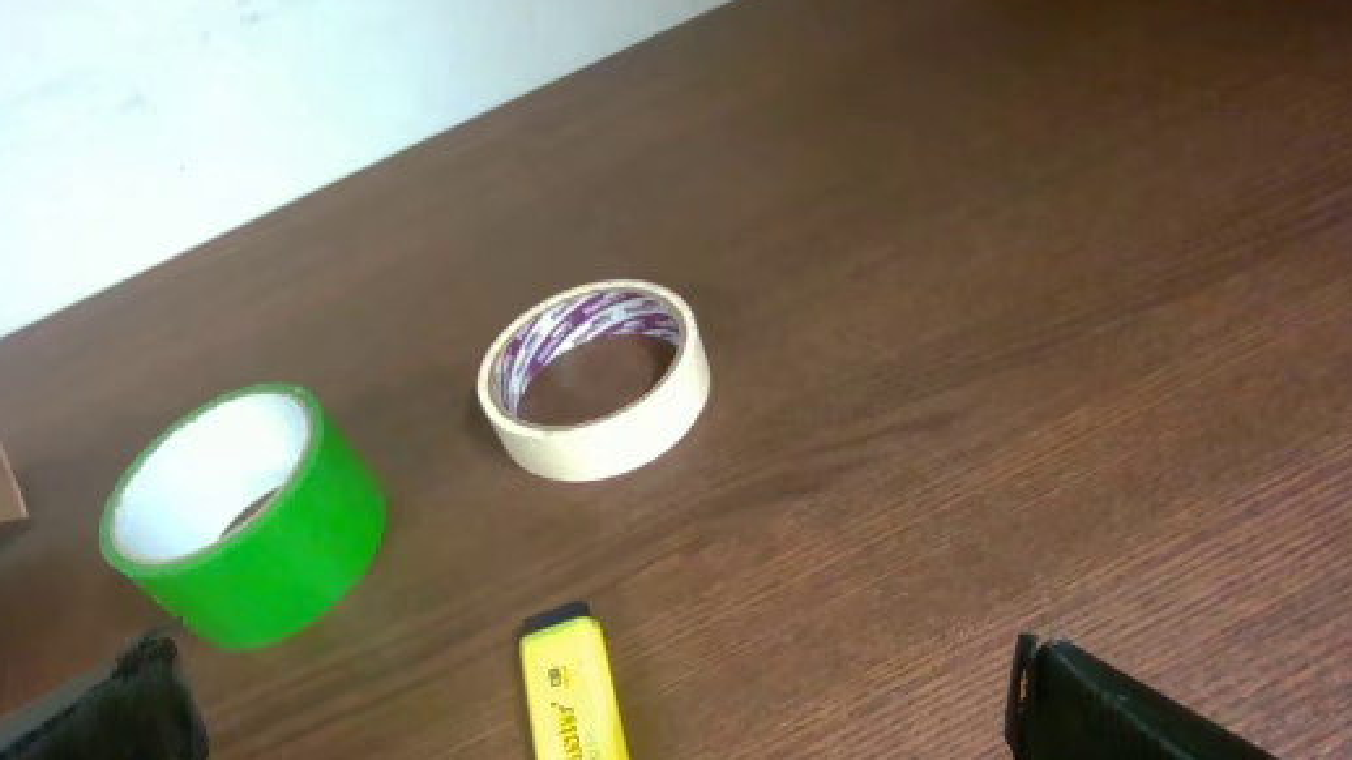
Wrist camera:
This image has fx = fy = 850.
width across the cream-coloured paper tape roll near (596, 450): 3 inches
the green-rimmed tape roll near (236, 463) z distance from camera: 14 inches
